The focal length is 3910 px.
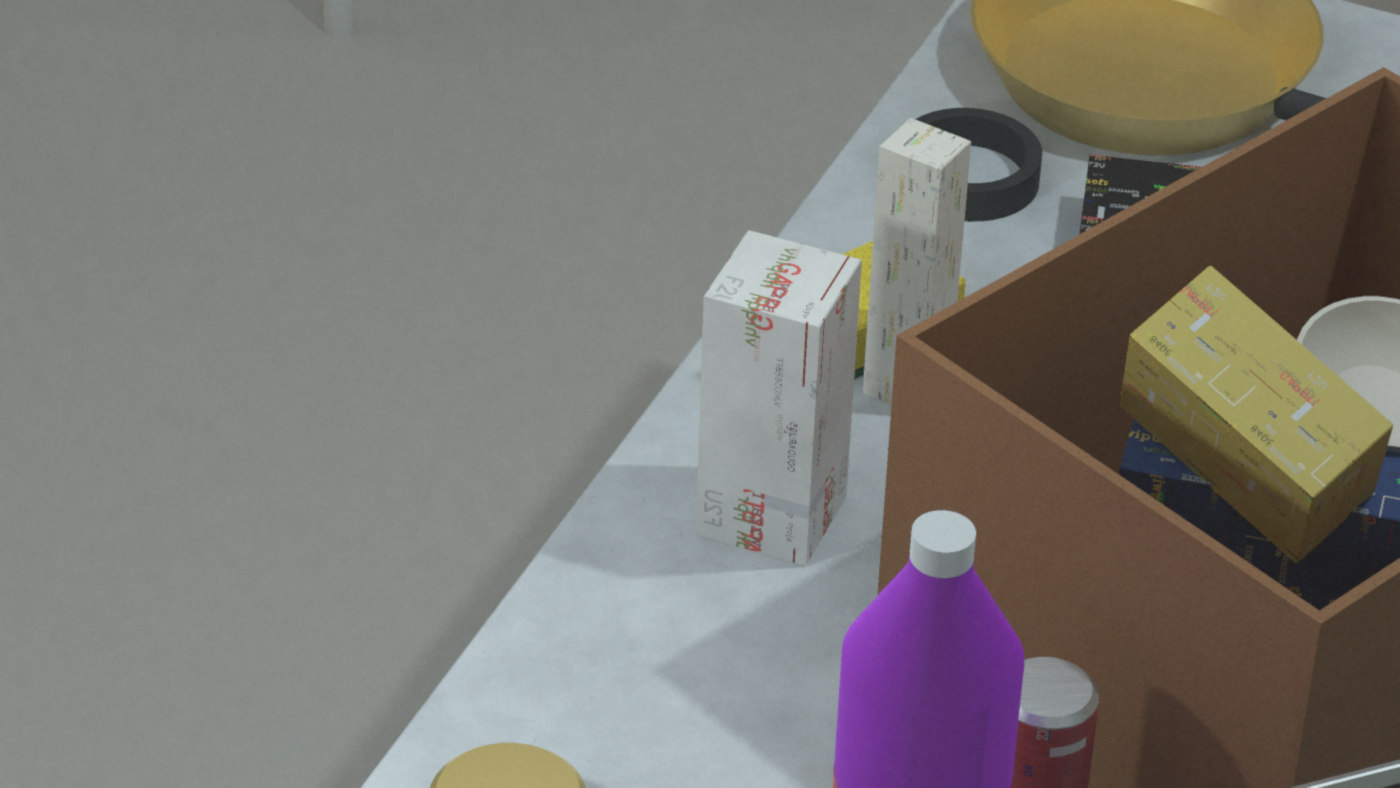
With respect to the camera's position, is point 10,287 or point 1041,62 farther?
point 10,287

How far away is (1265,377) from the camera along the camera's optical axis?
204.5cm

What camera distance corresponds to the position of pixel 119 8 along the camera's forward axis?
12.959 ft

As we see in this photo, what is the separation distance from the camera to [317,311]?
357.0 cm

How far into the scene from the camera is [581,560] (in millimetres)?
2275

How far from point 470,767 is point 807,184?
1718mm

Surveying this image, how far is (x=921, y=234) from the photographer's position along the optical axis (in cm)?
230.4

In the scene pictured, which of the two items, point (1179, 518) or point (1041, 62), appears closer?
point (1179, 518)

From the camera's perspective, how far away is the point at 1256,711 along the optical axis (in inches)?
78.29

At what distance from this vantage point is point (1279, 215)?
7.522ft

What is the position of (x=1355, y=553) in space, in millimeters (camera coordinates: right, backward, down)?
(353, -2106, 86)

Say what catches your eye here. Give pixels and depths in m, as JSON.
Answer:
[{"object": "box", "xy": [776, 396], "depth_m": 2.207}]

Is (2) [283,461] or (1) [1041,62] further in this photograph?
(2) [283,461]

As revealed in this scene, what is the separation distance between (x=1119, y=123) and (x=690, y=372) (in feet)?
1.190

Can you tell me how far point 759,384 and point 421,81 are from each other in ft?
5.617

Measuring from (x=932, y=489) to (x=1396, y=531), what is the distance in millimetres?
250

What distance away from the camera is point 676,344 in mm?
3546

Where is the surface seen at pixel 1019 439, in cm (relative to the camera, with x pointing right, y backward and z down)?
(16.7, -204.6, 2.4)
